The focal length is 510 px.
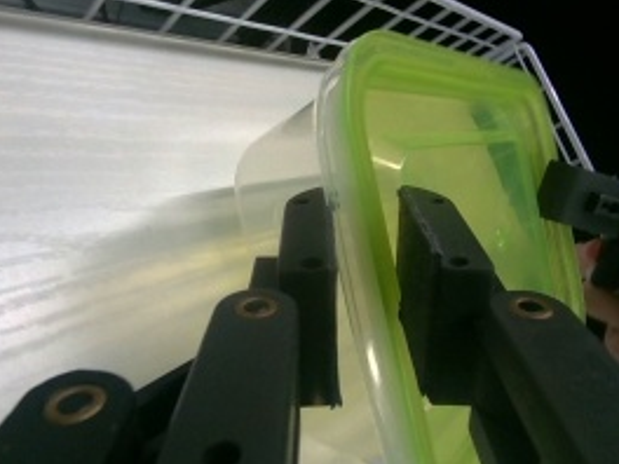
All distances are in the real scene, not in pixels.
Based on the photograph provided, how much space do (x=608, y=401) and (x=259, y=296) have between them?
0.049 meters

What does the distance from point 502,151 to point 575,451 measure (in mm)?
165

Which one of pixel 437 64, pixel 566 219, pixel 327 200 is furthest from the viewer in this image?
pixel 566 219

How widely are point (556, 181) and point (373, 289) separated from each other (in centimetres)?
13.0

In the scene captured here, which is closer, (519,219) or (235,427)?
(235,427)

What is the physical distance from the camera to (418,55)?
0.502 feet

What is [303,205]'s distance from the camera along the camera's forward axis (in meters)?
0.114

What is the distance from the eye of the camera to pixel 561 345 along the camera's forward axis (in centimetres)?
6.6

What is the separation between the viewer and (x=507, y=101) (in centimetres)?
19.6

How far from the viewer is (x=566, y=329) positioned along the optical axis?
2.78 inches

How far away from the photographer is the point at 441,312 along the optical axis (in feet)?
0.272

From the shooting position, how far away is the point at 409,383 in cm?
10.4

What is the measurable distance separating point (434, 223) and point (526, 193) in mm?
130

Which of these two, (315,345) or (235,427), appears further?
(315,345)

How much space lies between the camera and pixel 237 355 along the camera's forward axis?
6.7 centimetres

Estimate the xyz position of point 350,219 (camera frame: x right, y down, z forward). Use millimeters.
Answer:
(9, -3, 109)

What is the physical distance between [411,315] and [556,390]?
0.038m

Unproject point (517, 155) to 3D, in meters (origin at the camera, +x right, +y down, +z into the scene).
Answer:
(0.083, -0.031, 0.201)

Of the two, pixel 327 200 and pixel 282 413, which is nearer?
pixel 282 413

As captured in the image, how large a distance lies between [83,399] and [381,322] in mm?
61

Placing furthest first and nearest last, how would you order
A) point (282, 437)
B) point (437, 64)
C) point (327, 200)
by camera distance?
point (437, 64)
point (327, 200)
point (282, 437)

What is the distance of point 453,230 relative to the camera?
3.67 inches

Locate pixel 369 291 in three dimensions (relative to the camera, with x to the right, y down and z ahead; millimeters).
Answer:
(13, 12, 106)
